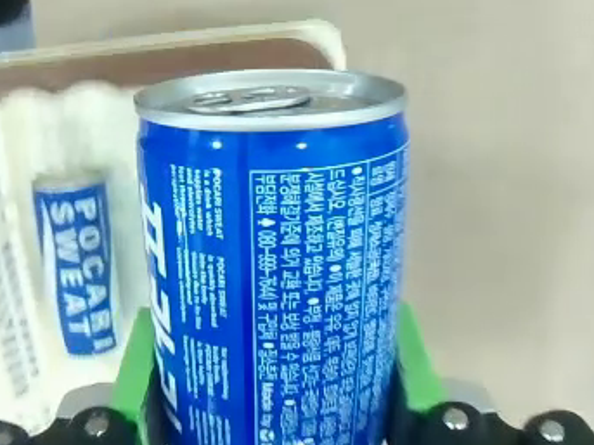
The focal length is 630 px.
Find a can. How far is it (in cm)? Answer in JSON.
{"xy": [274, 170], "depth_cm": 9.6}
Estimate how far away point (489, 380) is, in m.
0.433
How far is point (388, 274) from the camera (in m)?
0.108
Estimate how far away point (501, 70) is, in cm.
37.9
